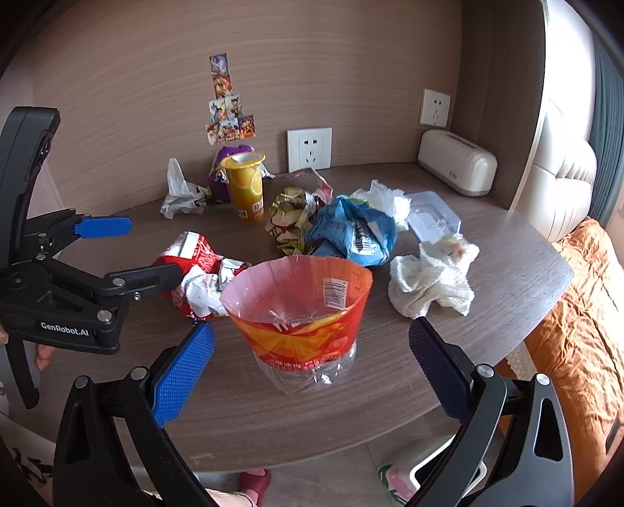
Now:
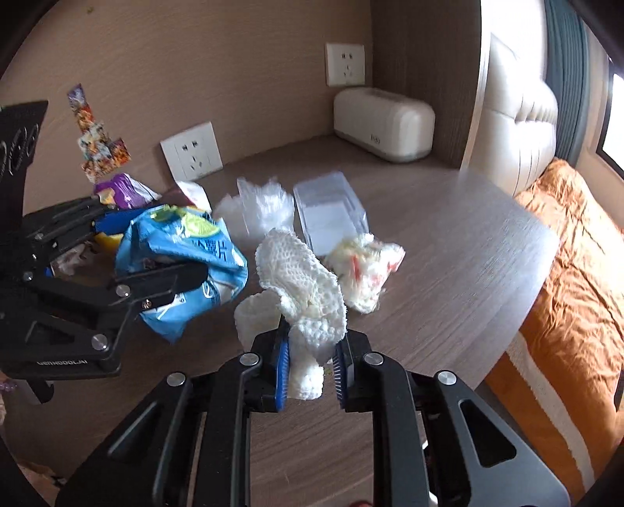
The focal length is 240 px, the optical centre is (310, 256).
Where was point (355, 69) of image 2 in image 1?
[441, 114]
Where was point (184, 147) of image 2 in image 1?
[306, 142]
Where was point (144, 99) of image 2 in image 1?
[282, 90]
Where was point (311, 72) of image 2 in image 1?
[410, 109]
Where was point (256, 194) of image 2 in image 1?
[390, 193]
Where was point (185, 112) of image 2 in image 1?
[312, 113]
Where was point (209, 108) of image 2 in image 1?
[331, 116]
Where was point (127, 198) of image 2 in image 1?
hidden
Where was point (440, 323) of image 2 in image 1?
[496, 300]
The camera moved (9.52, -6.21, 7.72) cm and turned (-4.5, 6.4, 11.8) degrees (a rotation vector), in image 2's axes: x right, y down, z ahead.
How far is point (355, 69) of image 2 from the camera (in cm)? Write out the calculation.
In image 1: (441, 114)
Lens distortion: too large to triangulate
Estimated depth: about 34.4 cm
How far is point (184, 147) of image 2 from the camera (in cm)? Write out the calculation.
In image 1: (306, 142)
Lens distortion: too large to triangulate
Estimated depth: about 30.4 cm
